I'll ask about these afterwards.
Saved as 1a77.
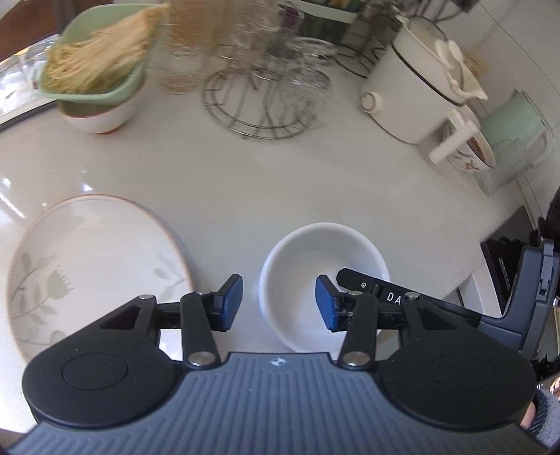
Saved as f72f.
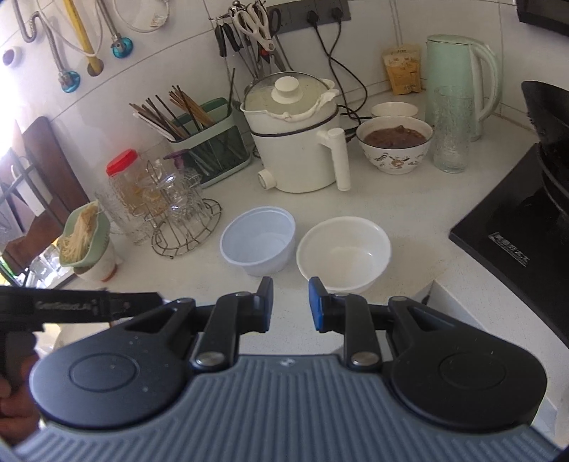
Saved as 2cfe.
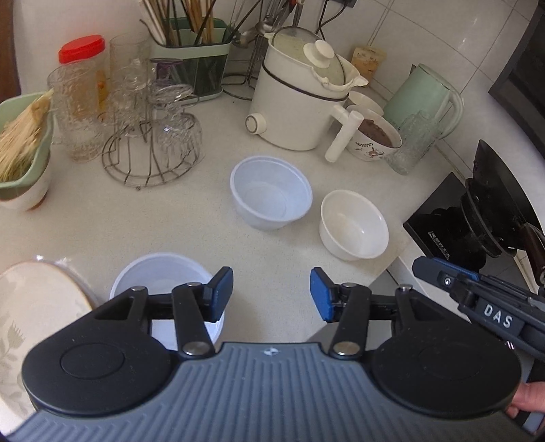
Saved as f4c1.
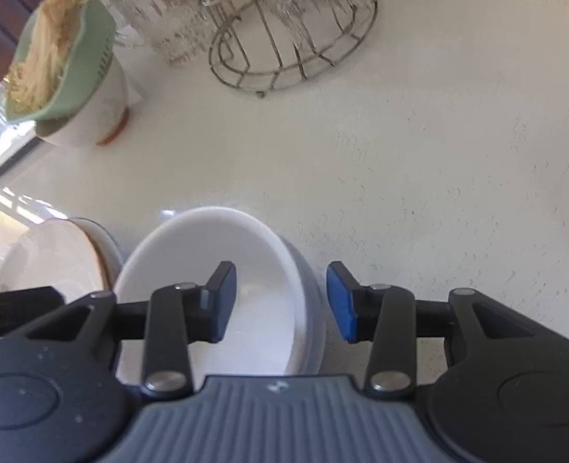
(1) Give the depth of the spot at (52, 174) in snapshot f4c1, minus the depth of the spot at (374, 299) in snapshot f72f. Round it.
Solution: 9 cm
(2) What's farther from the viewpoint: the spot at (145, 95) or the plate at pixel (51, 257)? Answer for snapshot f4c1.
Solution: the spot at (145, 95)
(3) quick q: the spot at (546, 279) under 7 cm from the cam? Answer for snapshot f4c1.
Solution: no
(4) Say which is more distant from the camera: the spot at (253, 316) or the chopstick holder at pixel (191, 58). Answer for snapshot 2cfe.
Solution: the chopstick holder at pixel (191, 58)
